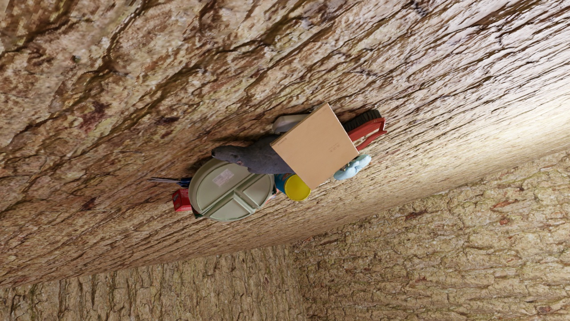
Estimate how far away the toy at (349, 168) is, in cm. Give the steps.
Edge pixels: (336, 180), (370, 156)
Real size ≈ 13.9 cm
Size in pixels = √((370 - 336)² + (180 - 156)²) = 42 px
Focal length ≈ 410 px
Distance from the camera = focal length × real size / size in pixels = 410 × 13.9 / 42 = 135.7 cm
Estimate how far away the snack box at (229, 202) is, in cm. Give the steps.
Edge pixels: (192, 211), (276, 190)
Real size ≈ 24.9 cm
Size in pixels = √((276 - 192)² + (211 - 190)²) = 87 px
Distance from the camera = focal length × real size / size in pixels = 410 × 24.9 / 87 = 117.3 cm
